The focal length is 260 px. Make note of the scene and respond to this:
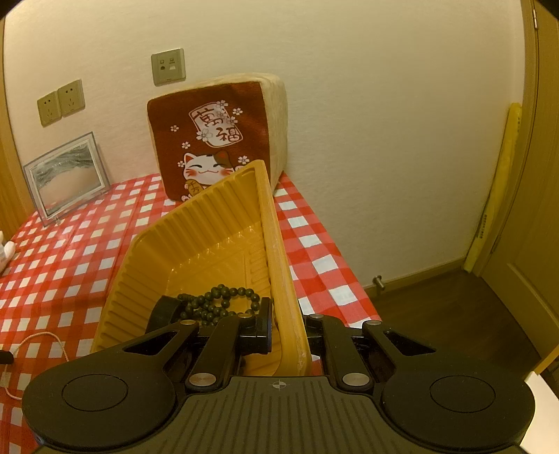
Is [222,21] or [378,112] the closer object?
[222,21]

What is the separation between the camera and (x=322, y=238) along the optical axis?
374 millimetres

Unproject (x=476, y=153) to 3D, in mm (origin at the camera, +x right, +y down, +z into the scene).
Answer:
(878, -390, 860)

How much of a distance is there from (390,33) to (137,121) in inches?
30.13

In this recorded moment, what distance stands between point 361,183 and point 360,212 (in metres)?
0.113

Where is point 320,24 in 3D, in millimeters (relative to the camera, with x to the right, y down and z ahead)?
(110, -571, 505)

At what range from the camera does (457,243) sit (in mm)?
1182

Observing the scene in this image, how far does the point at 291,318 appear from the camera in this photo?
102 mm

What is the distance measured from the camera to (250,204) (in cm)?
28.1

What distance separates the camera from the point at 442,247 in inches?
45.76

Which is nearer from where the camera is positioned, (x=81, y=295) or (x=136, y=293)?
(x=136, y=293)

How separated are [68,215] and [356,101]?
846 mm

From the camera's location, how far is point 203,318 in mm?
209

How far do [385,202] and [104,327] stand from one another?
0.929 m

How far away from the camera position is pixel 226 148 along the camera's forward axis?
41.6 centimetres

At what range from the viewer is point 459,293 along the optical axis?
1.169 m

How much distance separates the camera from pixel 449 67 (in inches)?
24.30

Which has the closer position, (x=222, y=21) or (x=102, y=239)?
(x=102, y=239)

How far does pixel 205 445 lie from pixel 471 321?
4.759 feet

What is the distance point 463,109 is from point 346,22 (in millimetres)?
579

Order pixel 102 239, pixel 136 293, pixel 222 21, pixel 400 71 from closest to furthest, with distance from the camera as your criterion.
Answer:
pixel 136 293 → pixel 102 239 → pixel 222 21 → pixel 400 71

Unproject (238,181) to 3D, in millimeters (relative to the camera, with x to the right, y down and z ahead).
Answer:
(-43, -65, 275)

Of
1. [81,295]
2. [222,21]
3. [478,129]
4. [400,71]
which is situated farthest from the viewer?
[478,129]
